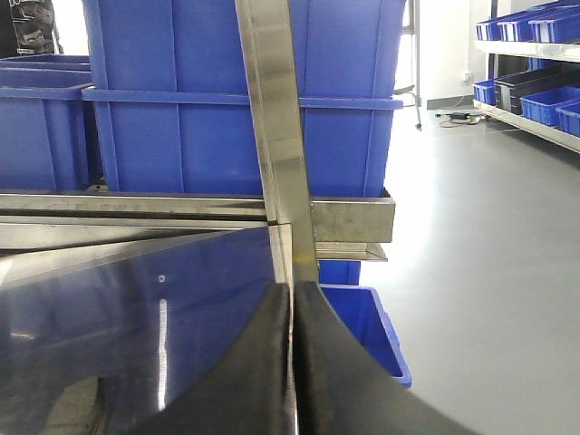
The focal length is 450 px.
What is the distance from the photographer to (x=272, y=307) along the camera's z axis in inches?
4.15

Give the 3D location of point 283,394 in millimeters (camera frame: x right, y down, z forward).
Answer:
(-1, 31, 73)

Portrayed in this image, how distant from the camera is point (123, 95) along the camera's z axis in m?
0.646

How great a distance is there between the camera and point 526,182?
2983 mm

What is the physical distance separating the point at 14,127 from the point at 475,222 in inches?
93.15

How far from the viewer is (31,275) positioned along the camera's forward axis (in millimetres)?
566

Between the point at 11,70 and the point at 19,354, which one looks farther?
the point at 11,70

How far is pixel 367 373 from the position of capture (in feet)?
0.244

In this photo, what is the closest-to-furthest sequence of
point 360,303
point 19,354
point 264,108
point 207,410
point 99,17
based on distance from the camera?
point 207,410 < point 19,354 < point 264,108 < point 99,17 < point 360,303

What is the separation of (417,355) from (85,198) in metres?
1.318

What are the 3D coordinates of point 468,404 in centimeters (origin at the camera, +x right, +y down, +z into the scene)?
(54.4, 61.1, 137.9)

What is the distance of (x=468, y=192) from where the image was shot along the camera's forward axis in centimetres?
292.5

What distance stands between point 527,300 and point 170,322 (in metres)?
1.787

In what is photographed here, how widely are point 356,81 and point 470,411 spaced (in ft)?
3.753

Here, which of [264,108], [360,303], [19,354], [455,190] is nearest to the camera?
[19,354]

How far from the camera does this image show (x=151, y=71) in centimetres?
65.1

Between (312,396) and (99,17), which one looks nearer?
(312,396)

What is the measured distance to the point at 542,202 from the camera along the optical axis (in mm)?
2676

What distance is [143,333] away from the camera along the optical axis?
0.424 meters

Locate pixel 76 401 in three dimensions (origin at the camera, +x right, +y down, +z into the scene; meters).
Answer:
(-0.157, 0.146, 0.334)

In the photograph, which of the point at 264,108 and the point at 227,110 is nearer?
the point at 264,108

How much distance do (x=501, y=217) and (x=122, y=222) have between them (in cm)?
238.4

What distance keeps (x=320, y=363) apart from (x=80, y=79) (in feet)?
3.088
